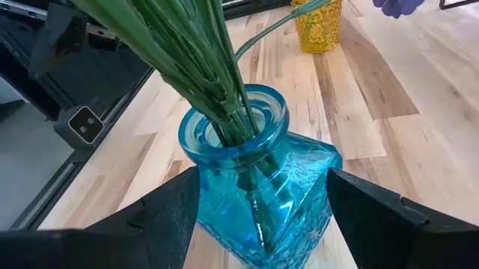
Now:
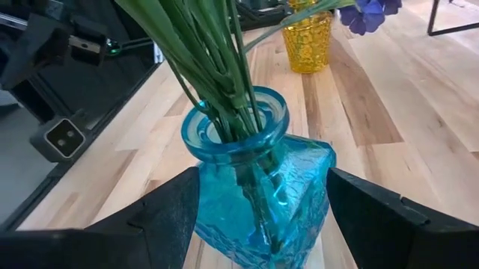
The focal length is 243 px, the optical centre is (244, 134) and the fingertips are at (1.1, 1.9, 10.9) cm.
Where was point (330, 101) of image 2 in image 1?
[343, 78]
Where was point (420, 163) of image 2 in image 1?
[437, 133]
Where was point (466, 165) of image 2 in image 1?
out of view
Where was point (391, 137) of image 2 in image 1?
[407, 110]
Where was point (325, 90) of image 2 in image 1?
[338, 68]
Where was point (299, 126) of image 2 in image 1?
[314, 104]
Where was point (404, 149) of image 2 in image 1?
[420, 120]
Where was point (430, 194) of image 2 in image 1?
[449, 161]
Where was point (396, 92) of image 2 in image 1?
[409, 66]
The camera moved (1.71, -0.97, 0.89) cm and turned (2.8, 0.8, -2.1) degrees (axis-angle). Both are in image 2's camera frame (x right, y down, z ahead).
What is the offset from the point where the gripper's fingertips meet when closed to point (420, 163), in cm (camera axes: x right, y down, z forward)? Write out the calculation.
Same point in image 1: (437, 133)
Lens distortion: small
Corrected for the turn = (437, 133) rotated by (-2.8, -0.8, 2.1) degrees = (432, 152)
Parallax in x = 432 - 420 = 12 px
Pixels from centre = 432 - 244 = 188 px
Depth = (focal length × move right - pixels from centre × move ahead) / parallax = (243 × 1.71 - 188 × 0.89) / 12 = (415.53 - 167.32) / 12 = 248.21 / 12 = 20.7 cm
Right of the camera = (x - centre x) × depth / focal length = (420 - 244) × 20.7 / 243 = 15.0 cm
Down from the camera = (y - centre y) × depth / focal length = (163 - 134) × 20.7 / 243 = 2.5 cm
Offset = (right, down, depth) - fingertips = (15.0, 2.5, 20.7) - (1.1, 1.9, 10.9) = (13.9, 0.6, 9.8) cm
Between the fingers? no
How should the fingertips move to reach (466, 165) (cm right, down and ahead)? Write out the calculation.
Same point in image 1: out of view, so can't triangulate
Depth ≈ 19.6 cm
Right of the camera ≈ 18.2 cm
Down from the camera ≈ 2.5 cm
Offset = (right, down, depth) - fingertips = (18.2, 2.5, 19.6) - (1.1, 1.9, 10.9) = (17.1, 0.6, 8.7) cm
Between the fingers? no
